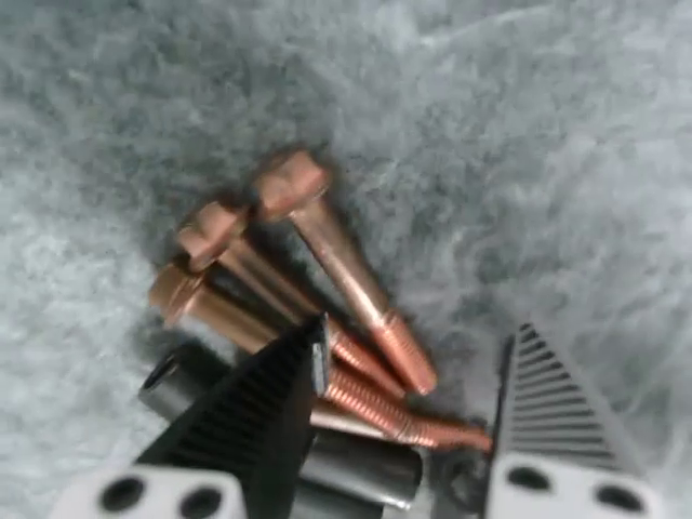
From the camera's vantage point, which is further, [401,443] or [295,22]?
[401,443]

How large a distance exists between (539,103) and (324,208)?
54mm

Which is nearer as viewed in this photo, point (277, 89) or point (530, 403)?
point (530, 403)

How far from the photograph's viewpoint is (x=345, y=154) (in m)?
0.117

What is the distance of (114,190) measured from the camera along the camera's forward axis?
12.3 cm

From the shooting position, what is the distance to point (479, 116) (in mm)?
113

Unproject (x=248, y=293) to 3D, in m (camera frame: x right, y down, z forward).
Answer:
(-0.026, 0.009, 0.131)

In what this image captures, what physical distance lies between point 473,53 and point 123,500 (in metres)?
0.108

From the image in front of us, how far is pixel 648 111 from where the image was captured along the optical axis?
4.40 inches

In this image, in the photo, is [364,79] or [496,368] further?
[496,368]

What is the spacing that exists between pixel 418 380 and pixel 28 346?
4.43 inches

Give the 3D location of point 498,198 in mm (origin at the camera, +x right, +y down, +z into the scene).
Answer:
(37, -15, 120)

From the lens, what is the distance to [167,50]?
0.110 metres

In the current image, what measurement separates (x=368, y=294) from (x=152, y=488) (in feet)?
0.216

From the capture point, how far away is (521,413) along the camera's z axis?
8.7 cm

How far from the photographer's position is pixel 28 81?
11.4 cm

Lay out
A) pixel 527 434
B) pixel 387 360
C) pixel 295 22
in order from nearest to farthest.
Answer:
pixel 527 434, pixel 295 22, pixel 387 360

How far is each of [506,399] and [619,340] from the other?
61 mm

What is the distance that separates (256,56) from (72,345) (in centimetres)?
9.7

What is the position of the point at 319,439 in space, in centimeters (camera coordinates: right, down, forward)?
(-0.8, 5.3, 14.2)

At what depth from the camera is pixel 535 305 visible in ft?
0.429

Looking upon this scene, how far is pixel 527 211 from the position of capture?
0.121 meters

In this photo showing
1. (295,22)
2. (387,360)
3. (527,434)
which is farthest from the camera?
(387,360)
